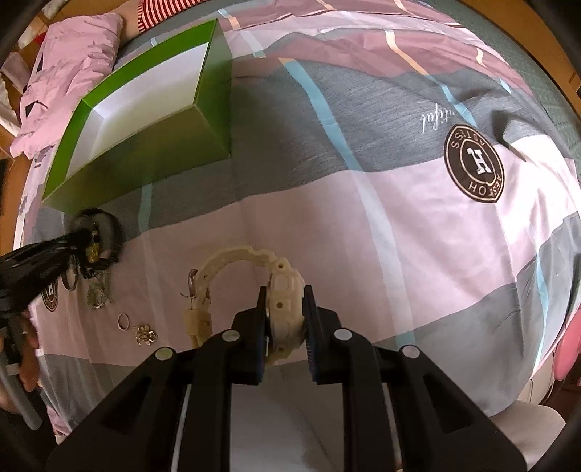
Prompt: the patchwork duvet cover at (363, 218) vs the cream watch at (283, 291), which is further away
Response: The patchwork duvet cover

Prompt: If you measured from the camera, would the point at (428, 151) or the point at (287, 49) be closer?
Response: The point at (428, 151)

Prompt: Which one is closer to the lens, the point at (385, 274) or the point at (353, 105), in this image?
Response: The point at (385, 274)

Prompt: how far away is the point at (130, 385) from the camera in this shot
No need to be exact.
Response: Roughly 45 millimeters

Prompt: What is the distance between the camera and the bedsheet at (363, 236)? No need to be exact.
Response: Roughly 159 millimeters

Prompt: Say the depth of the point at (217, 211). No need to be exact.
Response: Roughly 182 millimeters

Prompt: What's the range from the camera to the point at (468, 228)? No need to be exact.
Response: Roughly 145 millimeters

